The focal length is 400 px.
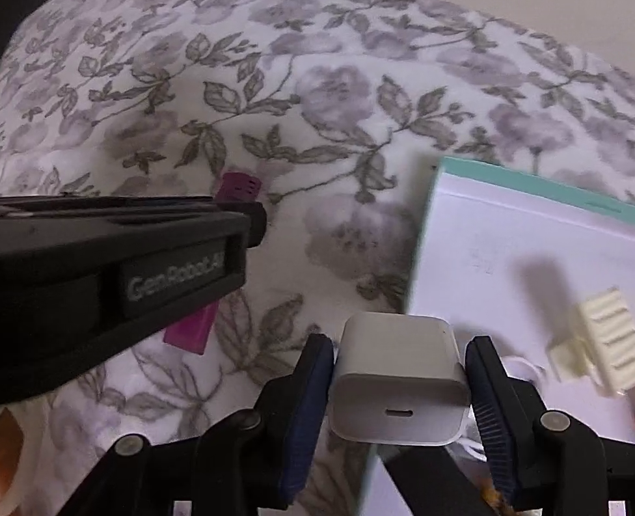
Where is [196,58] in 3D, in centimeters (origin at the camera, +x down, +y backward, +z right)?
(-18.3, -33.5, -12.3)

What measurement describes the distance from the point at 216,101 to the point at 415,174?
0.567ft

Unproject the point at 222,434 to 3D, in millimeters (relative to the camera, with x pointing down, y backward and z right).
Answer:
(36, -75, -21)

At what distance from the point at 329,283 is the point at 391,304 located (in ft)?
0.121

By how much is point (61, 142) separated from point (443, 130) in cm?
33.6

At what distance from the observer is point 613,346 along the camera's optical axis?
0.145m

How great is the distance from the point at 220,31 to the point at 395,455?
392 mm

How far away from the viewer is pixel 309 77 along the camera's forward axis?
0.999ft

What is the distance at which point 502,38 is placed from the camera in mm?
315

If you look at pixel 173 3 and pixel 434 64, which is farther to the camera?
pixel 173 3

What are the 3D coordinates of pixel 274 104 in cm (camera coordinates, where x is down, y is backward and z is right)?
(-11.7, -29.4, -3.7)

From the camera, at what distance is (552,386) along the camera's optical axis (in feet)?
0.601

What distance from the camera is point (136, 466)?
0.217ft

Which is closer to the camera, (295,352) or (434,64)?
(295,352)

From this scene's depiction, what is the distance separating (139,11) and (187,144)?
285mm

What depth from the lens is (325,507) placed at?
17.5cm

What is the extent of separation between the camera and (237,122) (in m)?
0.289

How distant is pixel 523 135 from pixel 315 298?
0.192m

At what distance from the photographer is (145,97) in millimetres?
318

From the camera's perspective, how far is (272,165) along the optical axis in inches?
10.53

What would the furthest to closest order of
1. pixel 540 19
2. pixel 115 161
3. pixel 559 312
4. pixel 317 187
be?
pixel 540 19 → pixel 115 161 → pixel 317 187 → pixel 559 312

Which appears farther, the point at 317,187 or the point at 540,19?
the point at 540,19

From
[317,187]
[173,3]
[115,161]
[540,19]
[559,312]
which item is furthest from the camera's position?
[173,3]
